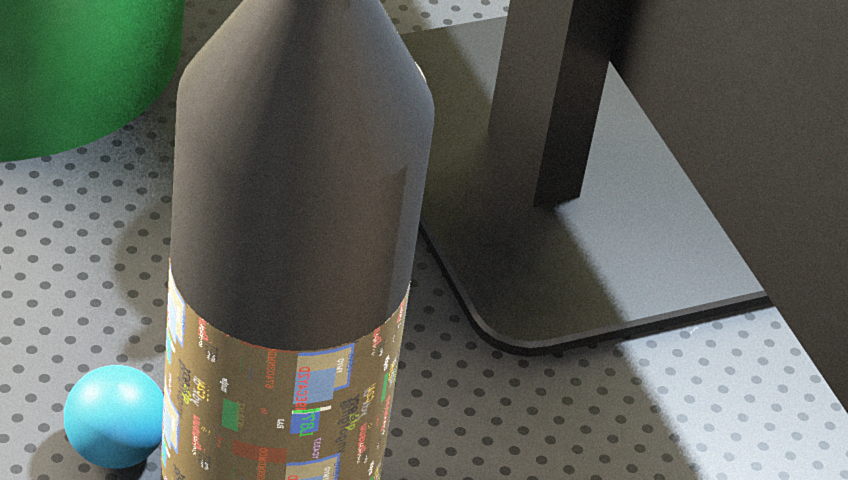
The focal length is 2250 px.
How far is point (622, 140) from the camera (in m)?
1.11
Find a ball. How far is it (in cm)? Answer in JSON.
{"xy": [114, 416], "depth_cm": 91.2}
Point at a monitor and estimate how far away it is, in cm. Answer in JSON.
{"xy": [622, 200], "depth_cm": 107.8}
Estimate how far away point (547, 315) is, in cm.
101.8
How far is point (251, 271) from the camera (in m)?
0.77
